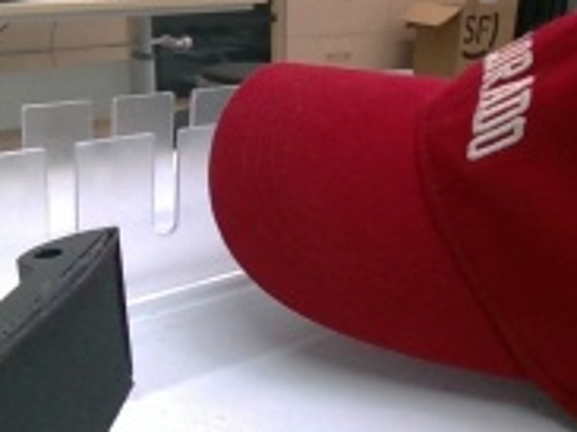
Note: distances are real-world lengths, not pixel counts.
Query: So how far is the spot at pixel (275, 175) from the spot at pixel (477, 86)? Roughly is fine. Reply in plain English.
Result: Straight line: 71 mm.
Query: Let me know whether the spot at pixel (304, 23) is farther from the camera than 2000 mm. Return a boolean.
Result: true
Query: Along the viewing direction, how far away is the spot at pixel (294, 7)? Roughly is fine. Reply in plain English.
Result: The depth is 2905 mm.
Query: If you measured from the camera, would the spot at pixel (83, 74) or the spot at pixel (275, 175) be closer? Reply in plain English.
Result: The spot at pixel (275, 175), I think.
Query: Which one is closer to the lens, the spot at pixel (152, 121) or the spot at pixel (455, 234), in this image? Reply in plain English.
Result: I'd say the spot at pixel (455, 234).
